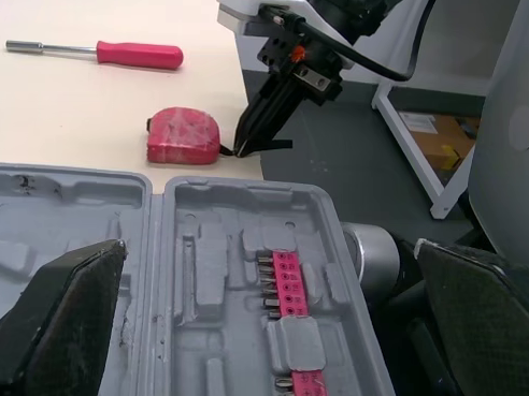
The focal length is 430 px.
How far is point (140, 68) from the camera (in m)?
0.434
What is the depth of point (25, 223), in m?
0.262
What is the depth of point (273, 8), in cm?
27.6
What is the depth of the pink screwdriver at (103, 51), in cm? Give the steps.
Real span: about 17.4 cm
Opposite edges: (5, 44), (183, 58)
Span in the image = sqrt((183 - 5)^2 + (58 - 44)^2) = 179 px
Distance = focal length * real span / span in the image = 430 * 17.4 / 179 = 41.8 cm
